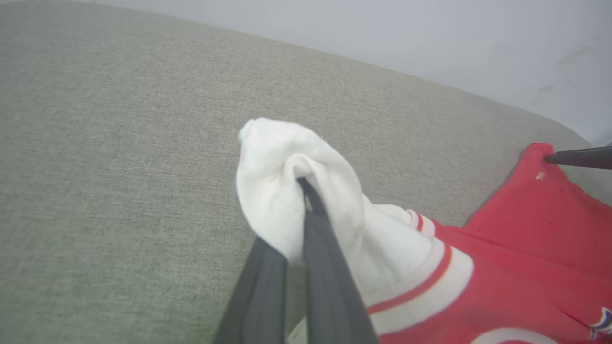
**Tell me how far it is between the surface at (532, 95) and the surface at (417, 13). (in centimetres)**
roughly 45.7cm

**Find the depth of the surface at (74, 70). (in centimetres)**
roughly 19.6cm

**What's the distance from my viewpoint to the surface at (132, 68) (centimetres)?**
roughly 21.6cm

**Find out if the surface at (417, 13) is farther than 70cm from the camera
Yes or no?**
no

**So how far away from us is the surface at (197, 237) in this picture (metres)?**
roughly 0.133m

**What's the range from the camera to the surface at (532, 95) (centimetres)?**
roughly 64.0cm

